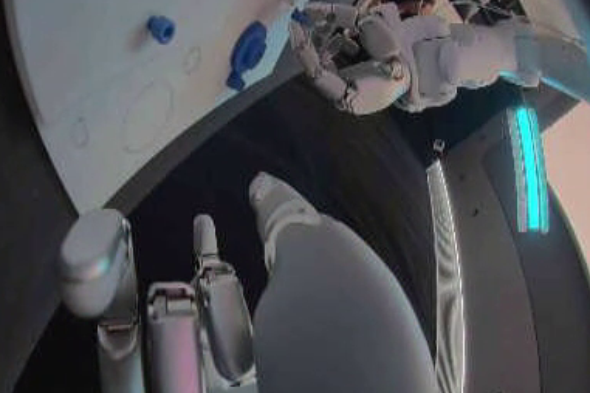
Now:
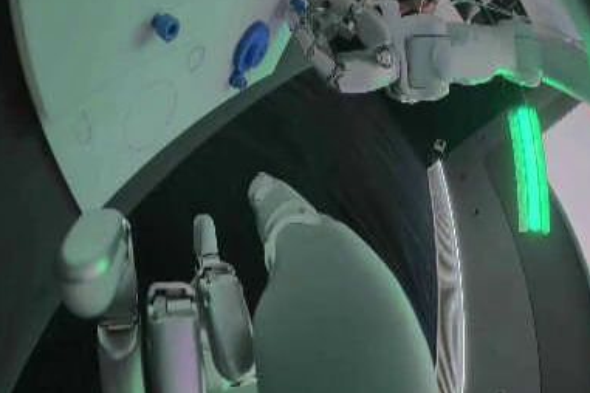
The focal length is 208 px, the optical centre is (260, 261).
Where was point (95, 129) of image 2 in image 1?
[92, 131]
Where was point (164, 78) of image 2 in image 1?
[162, 79]
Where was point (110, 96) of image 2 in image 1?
[107, 99]
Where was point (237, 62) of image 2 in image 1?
[235, 64]
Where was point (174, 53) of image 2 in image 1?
[170, 55]
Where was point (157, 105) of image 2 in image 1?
[154, 107]
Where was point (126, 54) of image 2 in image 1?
[122, 57]
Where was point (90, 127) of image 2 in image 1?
[88, 130]
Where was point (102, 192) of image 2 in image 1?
[102, 193]
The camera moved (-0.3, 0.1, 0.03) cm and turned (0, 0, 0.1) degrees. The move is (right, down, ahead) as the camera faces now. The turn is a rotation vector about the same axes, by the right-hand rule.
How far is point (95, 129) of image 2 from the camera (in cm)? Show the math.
Match in image 1: (92, 131)
Lens distortion: too large to triangulate
Depth by eye ≈ 11.2 cm
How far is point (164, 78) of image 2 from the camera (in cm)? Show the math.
Match in image 1: (162, 79)
Lens distortion: too large to triangulate
Depth by eye ≈ 14.4 cm
